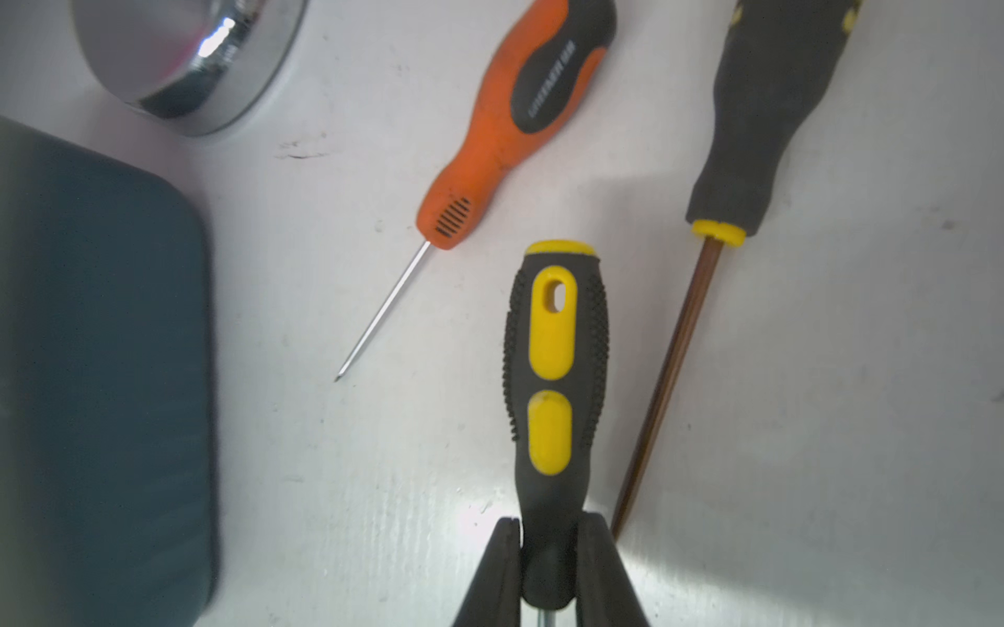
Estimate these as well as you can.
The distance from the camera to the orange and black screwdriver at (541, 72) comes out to 9.6 centimeters.
